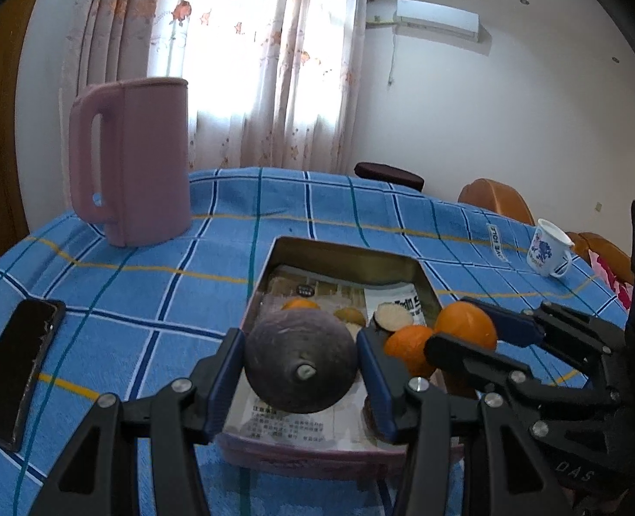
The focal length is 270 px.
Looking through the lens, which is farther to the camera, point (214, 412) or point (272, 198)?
point (272, 198)

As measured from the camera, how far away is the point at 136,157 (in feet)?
0.781

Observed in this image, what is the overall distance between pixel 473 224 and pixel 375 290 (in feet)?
1.057

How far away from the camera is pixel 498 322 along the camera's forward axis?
0.400ft

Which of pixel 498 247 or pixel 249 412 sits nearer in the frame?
pixel 249 412

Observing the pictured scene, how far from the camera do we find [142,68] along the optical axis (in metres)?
0.573

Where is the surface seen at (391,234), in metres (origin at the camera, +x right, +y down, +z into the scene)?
(0.119, -0.038, 0.415)

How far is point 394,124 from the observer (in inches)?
89.49

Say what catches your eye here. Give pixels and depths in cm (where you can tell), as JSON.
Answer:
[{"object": "pink jug", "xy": [135, 161], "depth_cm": 23.9}, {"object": "mug", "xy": [548, 250]}, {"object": "dark purple round fruit", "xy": [301, 365], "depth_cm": 9.0}, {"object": "phone", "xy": [17, 369]}]

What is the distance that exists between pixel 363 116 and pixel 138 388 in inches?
107.66

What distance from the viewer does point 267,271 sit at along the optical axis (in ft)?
0.765

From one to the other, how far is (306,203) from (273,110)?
108.7 centimetres

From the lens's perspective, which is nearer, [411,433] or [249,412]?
[411,433]

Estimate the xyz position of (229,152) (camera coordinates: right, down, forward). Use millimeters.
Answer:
(-414, -509, 1145)

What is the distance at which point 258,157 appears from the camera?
133.4cm

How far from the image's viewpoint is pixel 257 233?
354 mm

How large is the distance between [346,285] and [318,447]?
0.570 feet

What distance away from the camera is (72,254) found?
0.734ft
